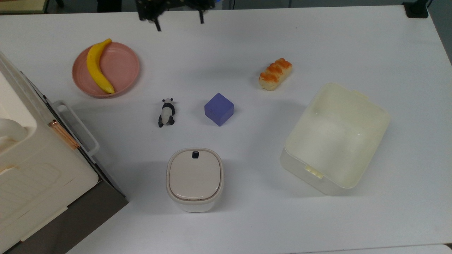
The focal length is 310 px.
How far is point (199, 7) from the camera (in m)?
0.63
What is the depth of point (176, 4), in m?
0.61
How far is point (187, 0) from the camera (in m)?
0.60
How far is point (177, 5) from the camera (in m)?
0.61
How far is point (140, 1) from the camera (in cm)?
58.3
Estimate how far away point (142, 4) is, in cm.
59.0
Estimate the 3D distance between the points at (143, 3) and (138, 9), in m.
0.02
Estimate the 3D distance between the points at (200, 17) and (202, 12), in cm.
1.0
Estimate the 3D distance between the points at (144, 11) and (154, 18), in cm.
2.2
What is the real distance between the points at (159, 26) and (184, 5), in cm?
9.0
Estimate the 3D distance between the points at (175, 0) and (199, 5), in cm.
5.2
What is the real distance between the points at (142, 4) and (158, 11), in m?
0.03
